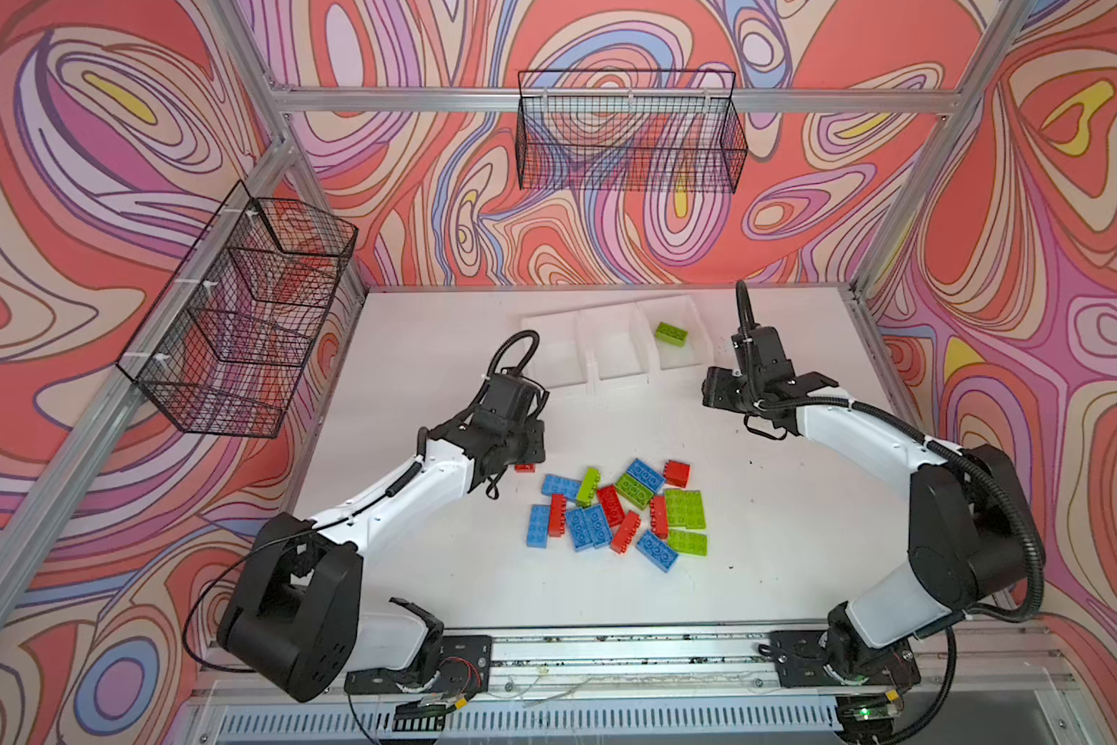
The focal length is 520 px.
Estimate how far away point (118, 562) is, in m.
0.62
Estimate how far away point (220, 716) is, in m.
0.71
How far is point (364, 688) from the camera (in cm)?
72.1
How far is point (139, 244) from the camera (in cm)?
66.0
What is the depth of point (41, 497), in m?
0.52
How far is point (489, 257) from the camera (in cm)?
121.7
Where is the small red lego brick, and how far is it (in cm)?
(675, 472), 92.4 cm
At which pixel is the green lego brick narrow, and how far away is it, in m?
(592, 475), 0.913 m
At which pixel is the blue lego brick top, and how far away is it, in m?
(649, 477), 0.919 m
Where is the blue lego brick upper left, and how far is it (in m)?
(568, 487), 0.905 m
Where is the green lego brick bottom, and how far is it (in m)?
(683, 542), 0.852 m
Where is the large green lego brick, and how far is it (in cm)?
(685, 507), 89.4 cm
